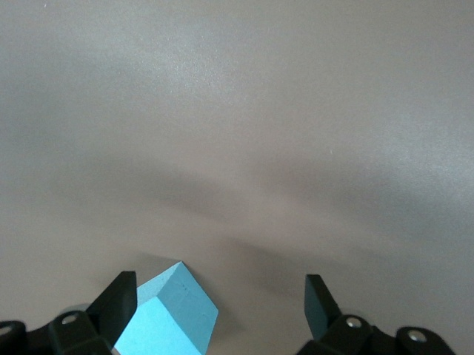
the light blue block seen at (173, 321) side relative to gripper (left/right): Left
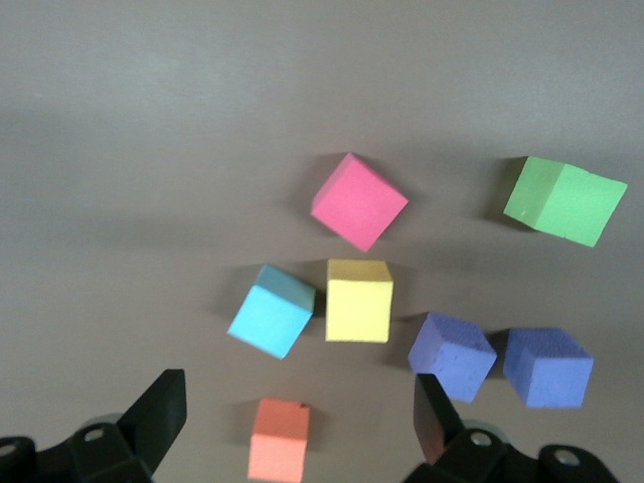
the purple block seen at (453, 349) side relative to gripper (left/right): Right
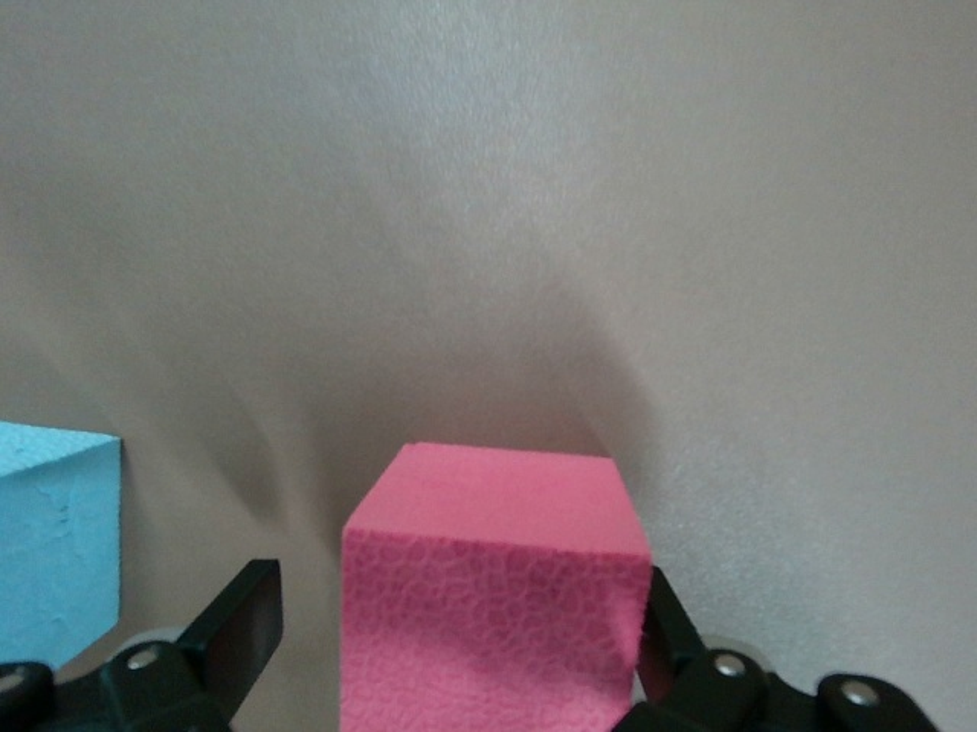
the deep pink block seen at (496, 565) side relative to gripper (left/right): Right
